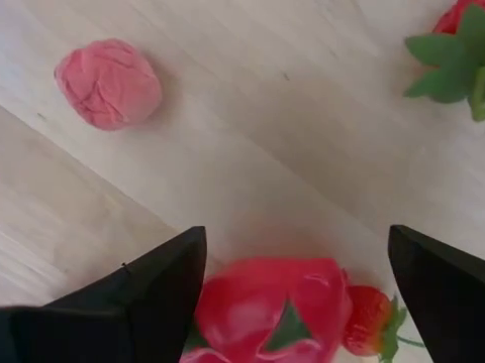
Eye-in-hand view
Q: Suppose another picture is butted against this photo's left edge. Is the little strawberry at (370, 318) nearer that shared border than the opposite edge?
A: no
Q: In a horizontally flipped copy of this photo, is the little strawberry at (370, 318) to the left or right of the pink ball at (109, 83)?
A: left
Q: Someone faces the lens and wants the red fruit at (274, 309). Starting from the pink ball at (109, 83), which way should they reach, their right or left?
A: left
